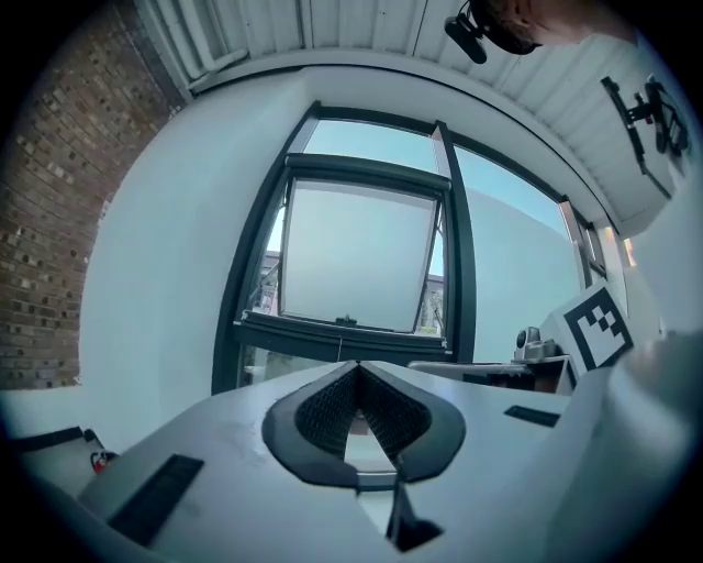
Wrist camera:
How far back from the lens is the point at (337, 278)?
88.8 cm
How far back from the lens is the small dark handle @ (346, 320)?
90.9 cm
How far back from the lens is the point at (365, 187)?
78.3 cm
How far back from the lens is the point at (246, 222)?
58.2 cm
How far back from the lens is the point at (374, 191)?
80.1 cm
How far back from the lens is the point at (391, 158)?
83.1 cm
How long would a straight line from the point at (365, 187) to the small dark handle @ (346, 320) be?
71.9 cm
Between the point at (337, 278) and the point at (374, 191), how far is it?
50.0 cm
